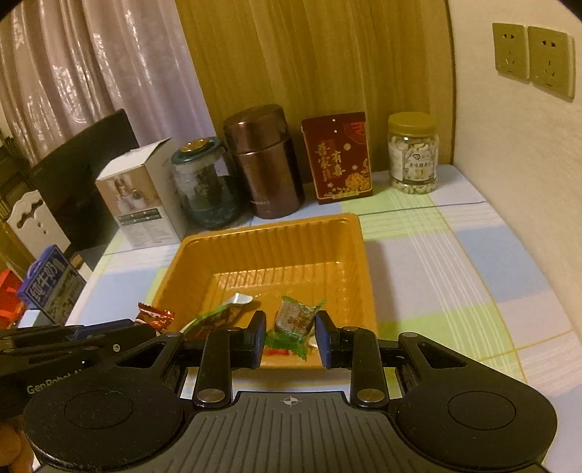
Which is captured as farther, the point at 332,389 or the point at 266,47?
the point at 266,47

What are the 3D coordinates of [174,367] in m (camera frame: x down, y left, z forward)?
(0.036, 0.036, 0.073)

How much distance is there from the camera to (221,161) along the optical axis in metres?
0.466

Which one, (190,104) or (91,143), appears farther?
(190,104)

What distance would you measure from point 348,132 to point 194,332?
378 mm

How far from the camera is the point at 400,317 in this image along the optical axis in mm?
306

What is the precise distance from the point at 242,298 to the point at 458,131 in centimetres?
55.2

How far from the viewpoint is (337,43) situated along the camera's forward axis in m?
0.379

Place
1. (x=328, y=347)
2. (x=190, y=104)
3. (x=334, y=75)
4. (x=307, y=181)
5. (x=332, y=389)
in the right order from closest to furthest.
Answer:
(x=328, y=347) < (x=332, y=389) < (x=334, y=75) < (x=307, y=181) < (x=190, y=104)

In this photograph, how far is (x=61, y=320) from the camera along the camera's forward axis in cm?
65.8

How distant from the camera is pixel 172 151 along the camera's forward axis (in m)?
0.498

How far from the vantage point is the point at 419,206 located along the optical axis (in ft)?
1.470

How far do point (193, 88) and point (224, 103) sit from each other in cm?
93.8

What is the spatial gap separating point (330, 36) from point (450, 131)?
32.5cm

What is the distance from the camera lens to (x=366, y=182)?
476mm

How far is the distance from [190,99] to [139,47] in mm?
437

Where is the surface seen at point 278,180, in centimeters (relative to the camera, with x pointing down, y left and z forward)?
(-12.7, 2.1, 47.0)

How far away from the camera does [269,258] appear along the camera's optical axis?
0.407m

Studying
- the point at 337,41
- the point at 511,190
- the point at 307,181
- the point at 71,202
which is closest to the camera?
the point at 511,190

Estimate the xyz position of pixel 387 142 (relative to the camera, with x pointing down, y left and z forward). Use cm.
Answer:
(-20.8, -18.3, 46.3)

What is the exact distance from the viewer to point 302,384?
273 mm

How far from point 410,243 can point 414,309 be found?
0.122 m

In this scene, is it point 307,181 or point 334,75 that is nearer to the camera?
point 334,75
